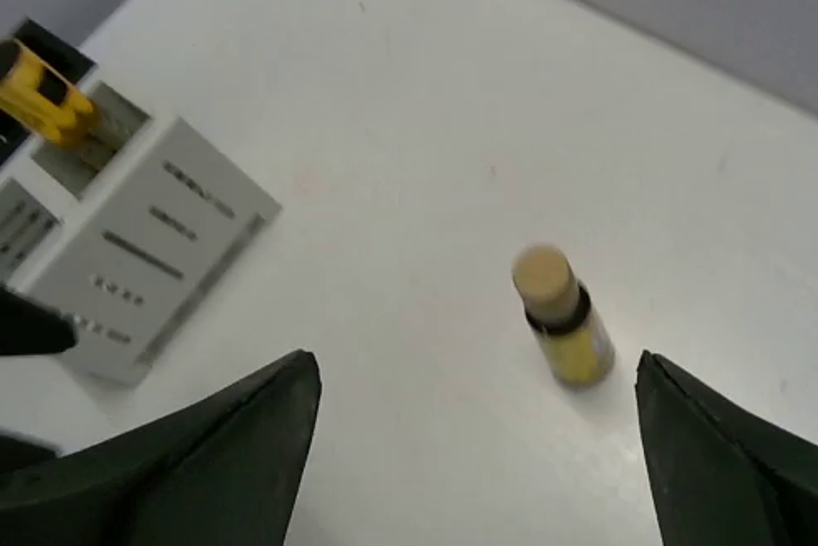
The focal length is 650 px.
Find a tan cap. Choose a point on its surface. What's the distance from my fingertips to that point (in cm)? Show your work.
Where the fingertips would meet: at (477, 367), depth ≈ 14.9 cm
Tan cap: at (543, 276), depth ≈ 31.6 cm
Ahead = object depth - fingertip depth = 31.6 - 14.9 = 16.7 cm
Right of the fingertips ≈ 2.5 cm
Down from the fingertips ≈ -2.6 cm
Distance = √(ahead² + right² + down²) = √(16.7² + 2.5² + (-2.6)²) = 17.1 cm
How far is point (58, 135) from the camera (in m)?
0.43
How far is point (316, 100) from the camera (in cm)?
60.5
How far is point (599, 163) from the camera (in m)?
0.51
